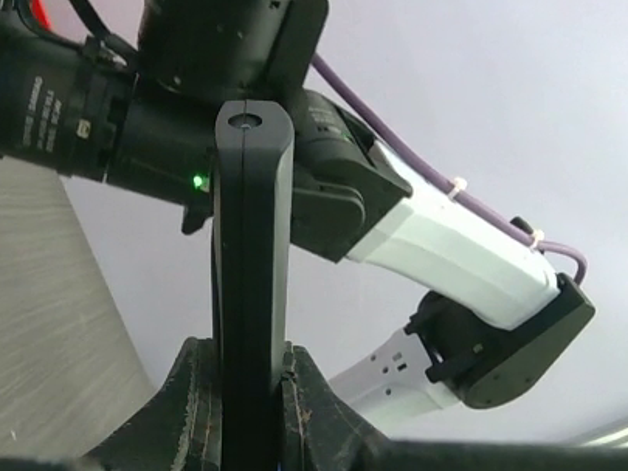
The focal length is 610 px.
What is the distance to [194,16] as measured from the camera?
23.3 cm

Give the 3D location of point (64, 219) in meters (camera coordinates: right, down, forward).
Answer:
(-0.316, -0.021, 0.750)

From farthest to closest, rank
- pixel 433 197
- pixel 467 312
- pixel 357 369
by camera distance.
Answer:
1. pixel 357 369
2. pixel 467 312
3. pixel 433 197

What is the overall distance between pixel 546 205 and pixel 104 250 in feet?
2.012

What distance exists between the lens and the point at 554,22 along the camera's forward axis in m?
0.860

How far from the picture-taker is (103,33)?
0.890 feet

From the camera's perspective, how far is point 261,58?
253 mm

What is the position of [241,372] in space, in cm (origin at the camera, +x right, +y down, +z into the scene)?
(-1.3, 2.5, 10.8)

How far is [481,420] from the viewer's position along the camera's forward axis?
871 millimetres

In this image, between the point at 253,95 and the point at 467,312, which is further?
the point at 467,312

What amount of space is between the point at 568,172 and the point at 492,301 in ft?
1.708

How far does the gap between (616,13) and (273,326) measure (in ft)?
3.000

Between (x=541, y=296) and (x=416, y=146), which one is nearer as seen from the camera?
(x=541, y=296)

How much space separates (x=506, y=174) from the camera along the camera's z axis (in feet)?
2.833

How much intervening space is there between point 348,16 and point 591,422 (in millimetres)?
662

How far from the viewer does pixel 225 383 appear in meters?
0.108

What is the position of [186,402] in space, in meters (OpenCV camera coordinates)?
(-0.021, 0.027, 0.095)

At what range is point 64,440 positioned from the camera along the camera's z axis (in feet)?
1.721

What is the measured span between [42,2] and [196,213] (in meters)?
0.693

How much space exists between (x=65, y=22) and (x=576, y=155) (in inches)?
28.36

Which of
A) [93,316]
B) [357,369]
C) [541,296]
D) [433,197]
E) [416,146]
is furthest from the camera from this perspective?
[416,146]

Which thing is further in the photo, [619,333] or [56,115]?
[619,333]

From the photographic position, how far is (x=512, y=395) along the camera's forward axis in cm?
47.9
